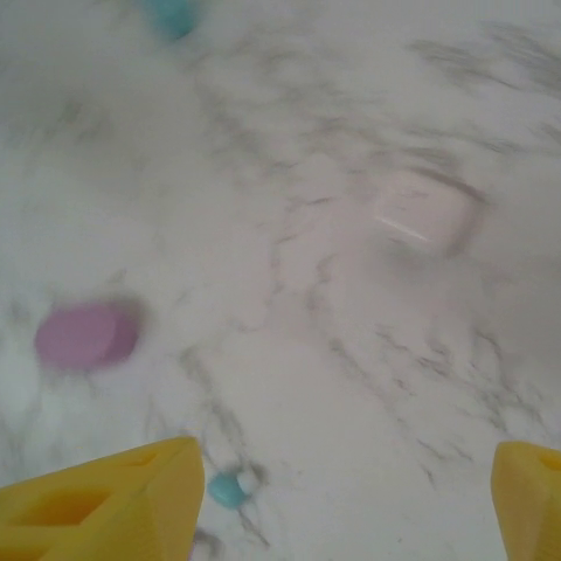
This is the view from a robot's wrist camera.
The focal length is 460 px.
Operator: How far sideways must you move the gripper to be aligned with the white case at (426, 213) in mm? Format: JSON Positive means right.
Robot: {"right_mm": 45}
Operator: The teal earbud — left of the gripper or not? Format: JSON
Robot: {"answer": true}
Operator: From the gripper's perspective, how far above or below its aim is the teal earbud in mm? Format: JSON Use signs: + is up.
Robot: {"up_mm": -135}
